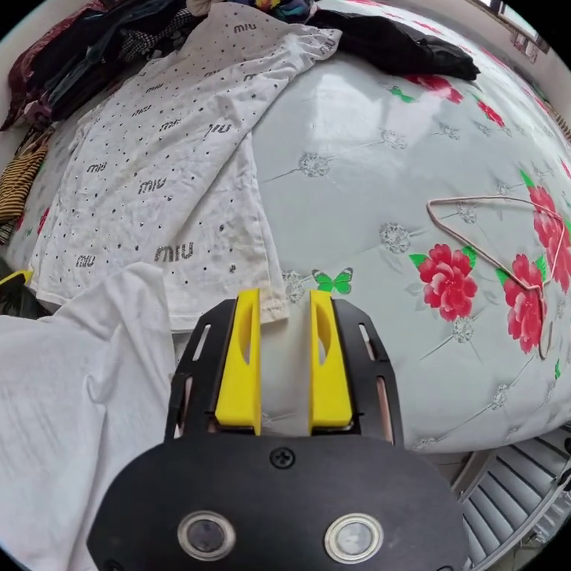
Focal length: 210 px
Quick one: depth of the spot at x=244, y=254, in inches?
7.9 in
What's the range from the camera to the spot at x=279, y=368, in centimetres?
19.0 cm
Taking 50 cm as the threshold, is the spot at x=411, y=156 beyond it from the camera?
no
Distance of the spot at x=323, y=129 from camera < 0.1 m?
no
